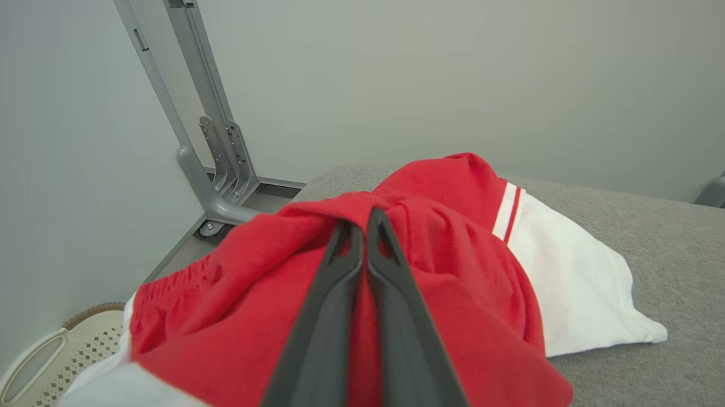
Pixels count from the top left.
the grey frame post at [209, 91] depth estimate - 678 mm
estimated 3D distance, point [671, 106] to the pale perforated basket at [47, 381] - 996 mm
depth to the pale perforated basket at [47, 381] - 418 mm
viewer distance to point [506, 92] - 467 mm
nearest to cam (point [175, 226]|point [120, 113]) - point [120, 113]
